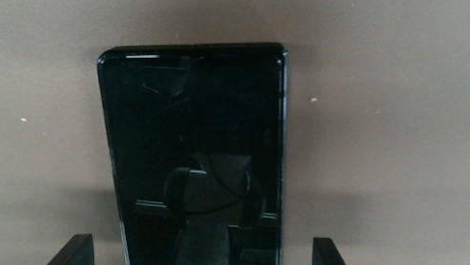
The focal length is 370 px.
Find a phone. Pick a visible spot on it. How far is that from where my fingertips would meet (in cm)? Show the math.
Where the fingertips would meet: pixel (206, 246), depth: about 16.4 cm
Phone: pixel (195, 113), depth: about 14.2 cm
Ahead = object depth - fingertip depth = 14.2 - 16.4 = -2.2 cm
Right of the fingertips: about -0.3 cm
Down from the fingertips: about -5.9 cm
Straight-line distance = sqrt(ahead^2 + right^2 + down^2) = sqrt((-2.2)^2 + (-0.3)^2 + (-5.9)^2) = 6.3 cm
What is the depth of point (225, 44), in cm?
14.1
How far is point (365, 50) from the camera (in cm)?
14.4
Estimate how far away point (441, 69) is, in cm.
14.6
